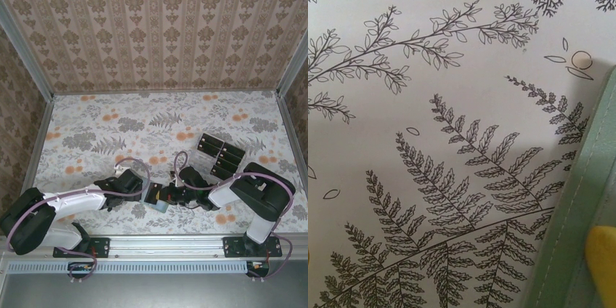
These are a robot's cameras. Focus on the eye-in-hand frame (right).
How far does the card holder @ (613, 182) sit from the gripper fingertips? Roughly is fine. Close to 6 centimeters.
